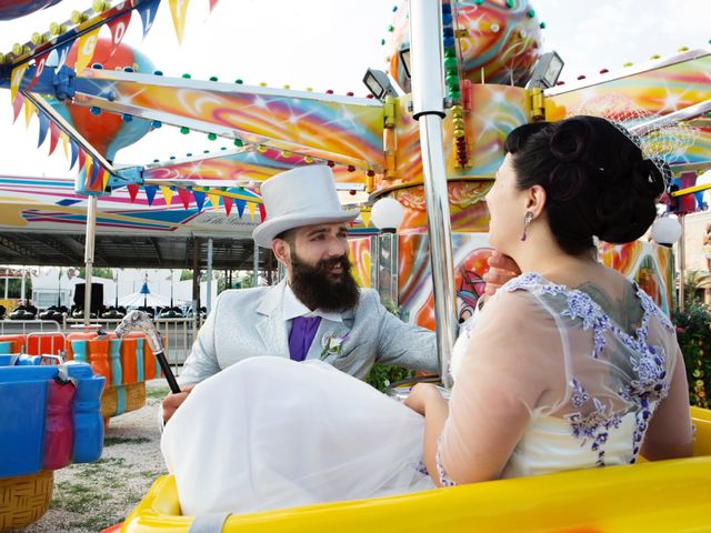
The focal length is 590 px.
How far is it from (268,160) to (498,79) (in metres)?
2.89

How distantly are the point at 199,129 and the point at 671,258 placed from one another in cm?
512

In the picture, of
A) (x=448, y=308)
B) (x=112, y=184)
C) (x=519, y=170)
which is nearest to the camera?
(x=519, y=170)

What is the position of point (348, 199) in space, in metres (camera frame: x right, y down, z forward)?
(-0.14, -1.27, 11.10)

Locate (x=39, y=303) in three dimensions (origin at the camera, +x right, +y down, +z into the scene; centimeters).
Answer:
(-1405, 165, 2612)

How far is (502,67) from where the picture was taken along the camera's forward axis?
19.1ft

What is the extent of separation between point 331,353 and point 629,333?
125 cm

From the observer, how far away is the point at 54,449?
286cm

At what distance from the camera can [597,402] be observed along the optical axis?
1049mm

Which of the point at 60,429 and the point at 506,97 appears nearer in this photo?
the point at 60,429

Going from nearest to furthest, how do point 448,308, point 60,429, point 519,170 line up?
point 519,170, point 448,308, point 60,429

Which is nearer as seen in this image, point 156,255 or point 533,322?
point 533,322

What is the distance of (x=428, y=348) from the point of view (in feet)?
7.52

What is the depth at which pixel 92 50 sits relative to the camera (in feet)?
11.3

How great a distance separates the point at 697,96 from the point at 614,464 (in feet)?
15.8

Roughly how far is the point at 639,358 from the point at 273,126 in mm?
4506

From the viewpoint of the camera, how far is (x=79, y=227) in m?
13.7

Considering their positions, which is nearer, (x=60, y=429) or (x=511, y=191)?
(x=511, y=191)

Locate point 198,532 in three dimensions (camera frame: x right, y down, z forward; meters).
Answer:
(-0.24, 0.41, 0.90)

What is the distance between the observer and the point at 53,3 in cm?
288

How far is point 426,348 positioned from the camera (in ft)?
7.55

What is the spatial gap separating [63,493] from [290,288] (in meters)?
2.52

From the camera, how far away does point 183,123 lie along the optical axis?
4977mm
